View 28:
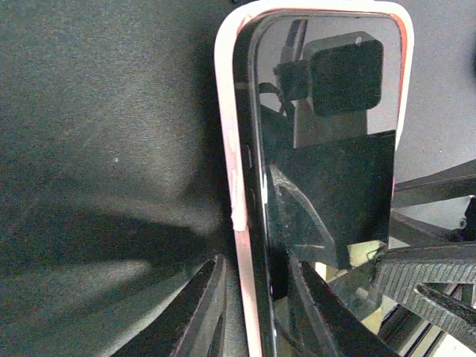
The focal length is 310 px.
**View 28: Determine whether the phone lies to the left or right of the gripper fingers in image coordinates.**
Right

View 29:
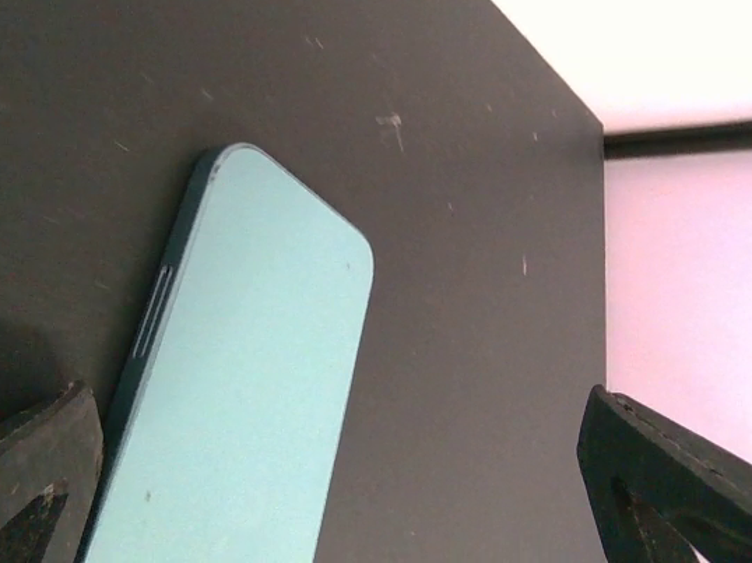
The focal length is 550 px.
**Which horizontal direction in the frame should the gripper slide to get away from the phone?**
Right

